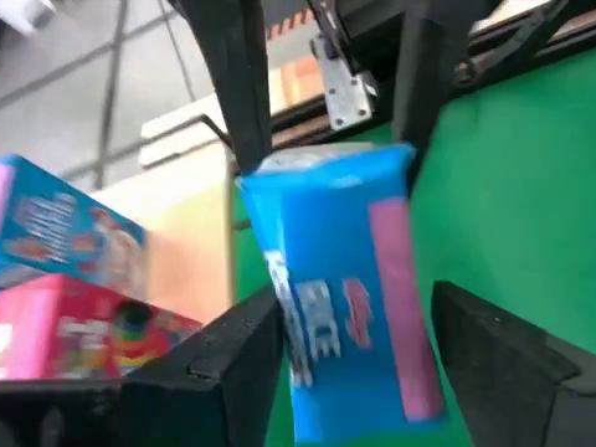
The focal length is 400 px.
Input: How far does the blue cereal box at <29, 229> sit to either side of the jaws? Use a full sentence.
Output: Seen from the wrist camera, the blue cereal box at <29, 229> is offset from the fingertips by 199 mm to the left.
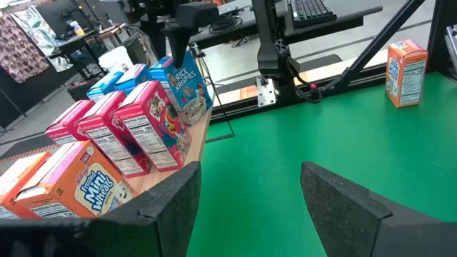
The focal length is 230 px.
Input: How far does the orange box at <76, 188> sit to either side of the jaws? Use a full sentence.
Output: Seen from the wrist camera, the orange box at <76, 188> is offset from the fingertips by 167 mm to the left.
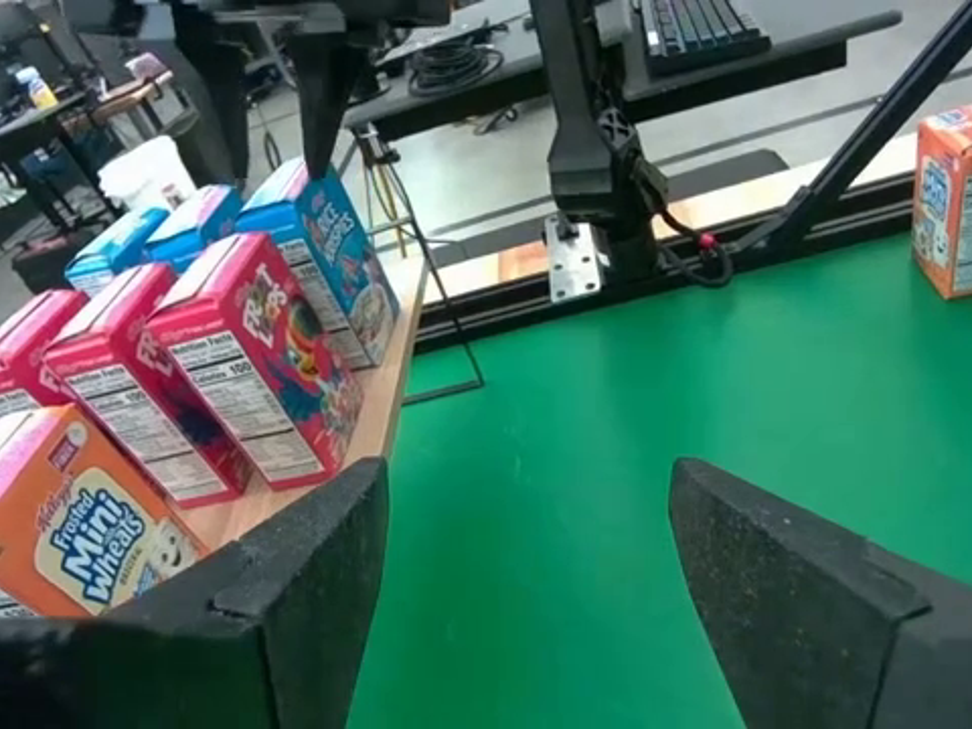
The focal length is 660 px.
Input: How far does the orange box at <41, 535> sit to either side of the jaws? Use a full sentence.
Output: Seen from the wrist camera, the orange box at <41, 535> is offset from the fingertips by 166 mm to the left.
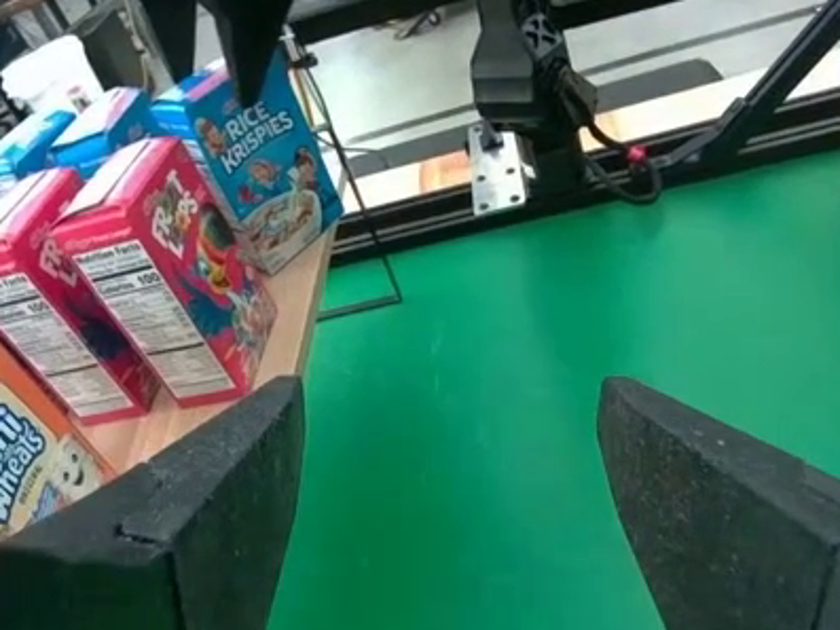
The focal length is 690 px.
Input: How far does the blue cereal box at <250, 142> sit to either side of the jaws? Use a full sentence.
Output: Seen from the wrist camera, the blue cereal box at <250, 142> is offset from the fingertips by 95 mm to the left.
